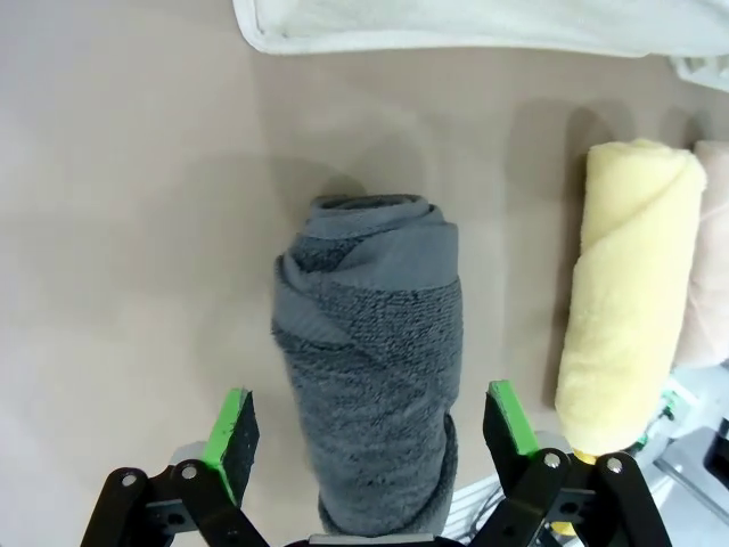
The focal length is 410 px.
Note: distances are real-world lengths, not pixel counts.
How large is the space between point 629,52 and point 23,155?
362 mm

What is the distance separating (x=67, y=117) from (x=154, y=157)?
0.157ft

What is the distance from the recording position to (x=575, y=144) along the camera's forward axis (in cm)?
22.8

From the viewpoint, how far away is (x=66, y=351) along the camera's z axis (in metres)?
0.170

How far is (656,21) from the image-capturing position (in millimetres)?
104

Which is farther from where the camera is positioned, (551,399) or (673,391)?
(673,391)

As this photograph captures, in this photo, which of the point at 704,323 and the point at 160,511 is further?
the point at 704,323

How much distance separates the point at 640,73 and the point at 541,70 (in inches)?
4.24

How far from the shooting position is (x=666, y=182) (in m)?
0.181

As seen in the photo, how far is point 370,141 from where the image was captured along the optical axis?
0.189 m

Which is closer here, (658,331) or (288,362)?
(288,362)

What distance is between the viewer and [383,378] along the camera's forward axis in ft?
0.487

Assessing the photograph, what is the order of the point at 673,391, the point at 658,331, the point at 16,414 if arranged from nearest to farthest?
1. the point at 16,414
2. the point at 658,331
3. the point at 673,391

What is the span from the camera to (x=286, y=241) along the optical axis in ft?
0.627

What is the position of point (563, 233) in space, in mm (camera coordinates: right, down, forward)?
(129, -30, 246)

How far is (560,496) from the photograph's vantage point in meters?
0.086

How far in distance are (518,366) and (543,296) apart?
0.052 metres

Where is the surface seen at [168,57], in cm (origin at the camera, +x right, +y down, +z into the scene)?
(-8.5, -9.6, 14.7)

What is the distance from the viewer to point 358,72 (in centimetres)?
17.6

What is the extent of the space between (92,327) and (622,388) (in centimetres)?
30.9

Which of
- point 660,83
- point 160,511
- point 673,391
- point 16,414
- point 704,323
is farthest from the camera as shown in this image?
point 673,391

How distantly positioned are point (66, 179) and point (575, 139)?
11.07 inches

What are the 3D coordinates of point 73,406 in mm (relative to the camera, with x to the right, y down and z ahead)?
(-158, 69, 179)
